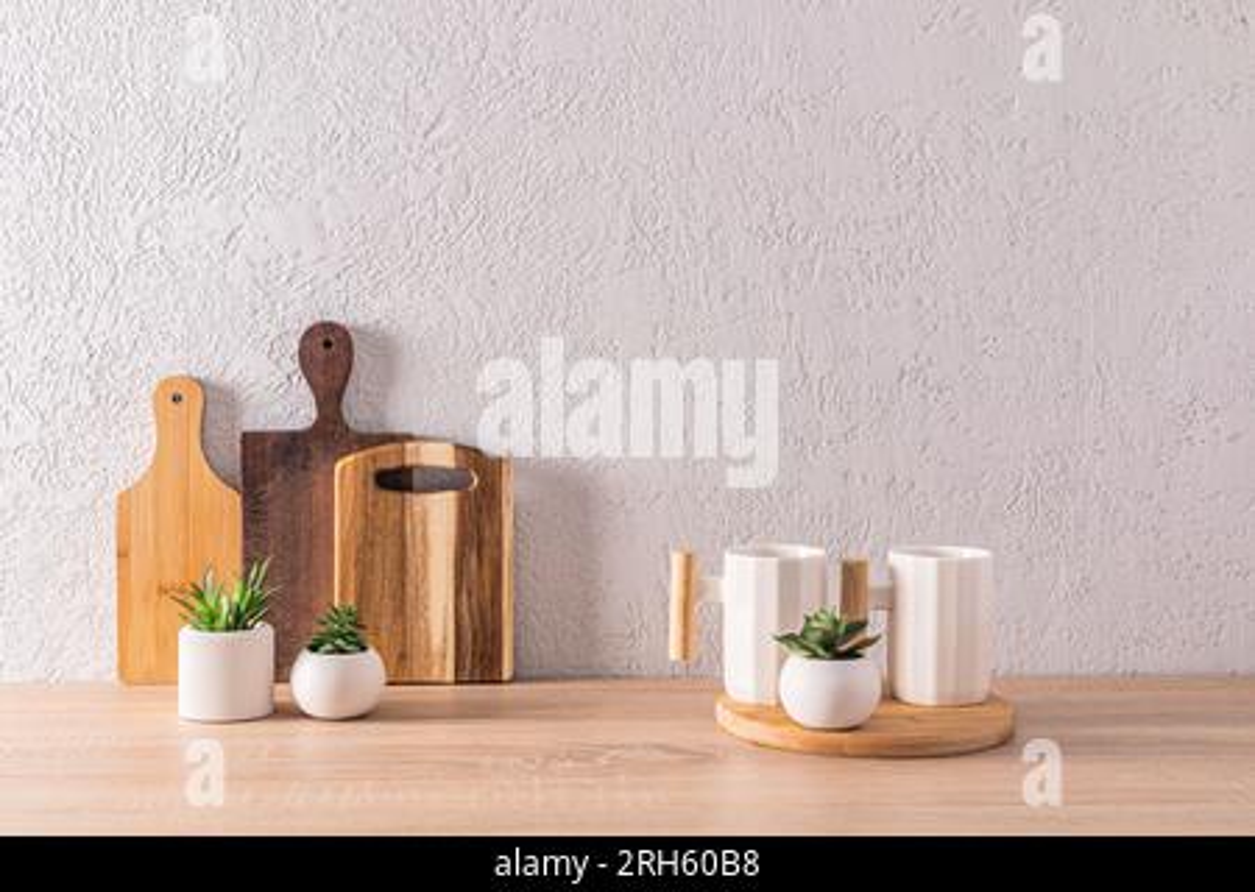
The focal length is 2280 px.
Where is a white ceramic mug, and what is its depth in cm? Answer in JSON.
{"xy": [938, 625], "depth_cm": 212.6}
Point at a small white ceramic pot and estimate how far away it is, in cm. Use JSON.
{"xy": [227, 675], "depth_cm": 211.9}
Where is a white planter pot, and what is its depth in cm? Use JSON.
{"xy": [829, 692], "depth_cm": 201.9}
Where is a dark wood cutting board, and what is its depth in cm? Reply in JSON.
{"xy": [302, 491], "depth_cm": 228.5}
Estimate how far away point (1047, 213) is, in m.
2.34
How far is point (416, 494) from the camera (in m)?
2.29
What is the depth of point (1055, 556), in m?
2.35
